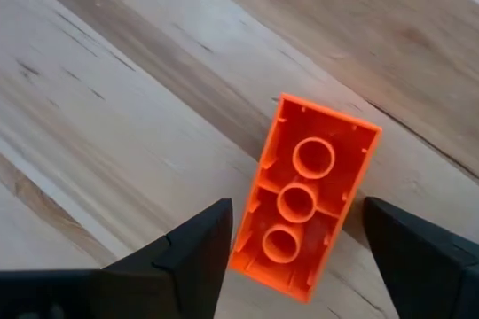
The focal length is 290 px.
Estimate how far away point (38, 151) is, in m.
0.15
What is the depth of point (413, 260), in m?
0.07
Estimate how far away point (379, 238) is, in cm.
9.4
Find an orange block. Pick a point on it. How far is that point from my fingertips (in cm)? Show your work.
Where the fingertips would meet: pixel (304, 209), depth: about 10.9 cm
Orange block: pixel (320, 145), depth: about 8.9 cm
Ahead = object depth - fingertip depth = 8.9 - 10.9 = -2.0 cm
Right of the fingertips: about 0.3 cm
Down from the fingertips: about -2.3 cm
Straight-line distance = sqrt(ahead^2 + right^2 + down^2) = sqrt((-2.0)^2 + 0.3^2 + (-2.3)^2) = 3.1 cm
